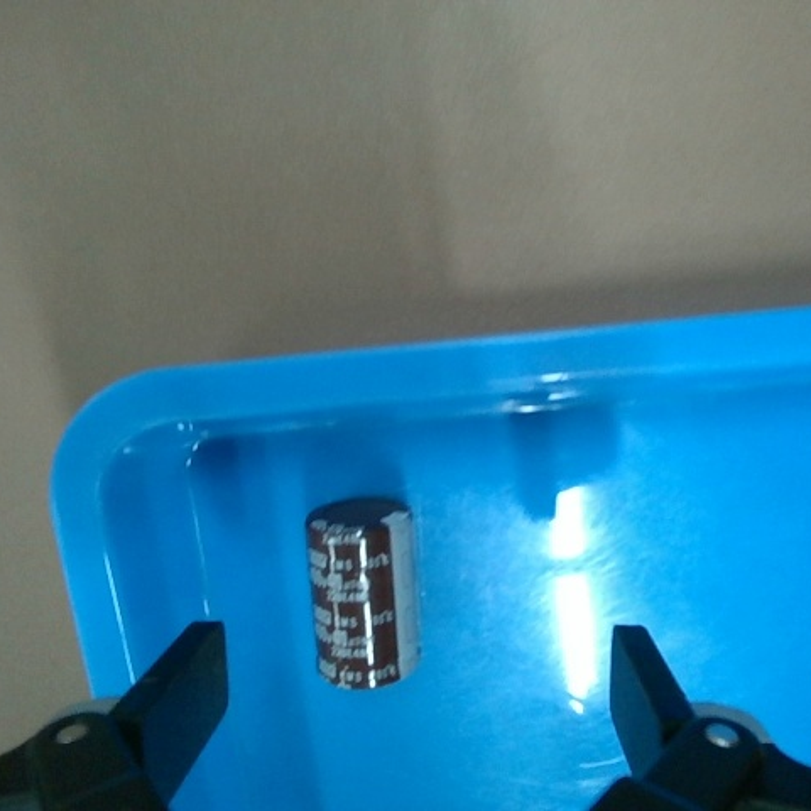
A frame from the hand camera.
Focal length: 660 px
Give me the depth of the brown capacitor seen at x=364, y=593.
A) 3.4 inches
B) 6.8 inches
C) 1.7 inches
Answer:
B)
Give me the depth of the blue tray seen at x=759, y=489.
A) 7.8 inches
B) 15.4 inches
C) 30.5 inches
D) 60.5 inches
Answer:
A)
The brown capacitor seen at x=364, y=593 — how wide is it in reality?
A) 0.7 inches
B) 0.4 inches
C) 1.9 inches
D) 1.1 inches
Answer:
D)
